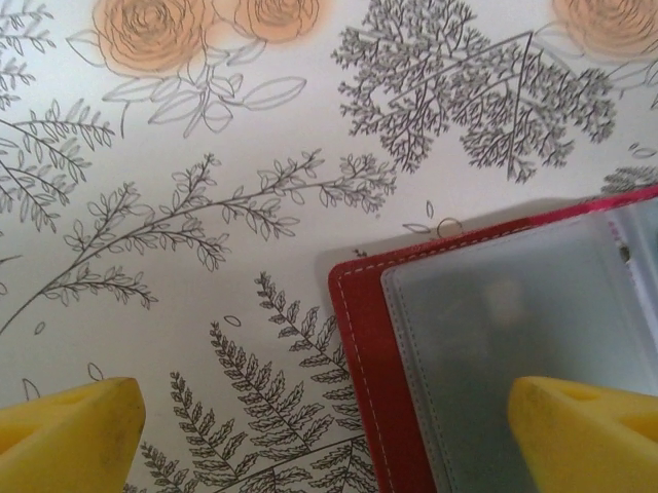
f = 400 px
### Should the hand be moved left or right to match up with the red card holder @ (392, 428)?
right

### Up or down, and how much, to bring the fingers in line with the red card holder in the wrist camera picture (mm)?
19 down

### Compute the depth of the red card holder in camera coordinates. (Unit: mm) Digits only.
107

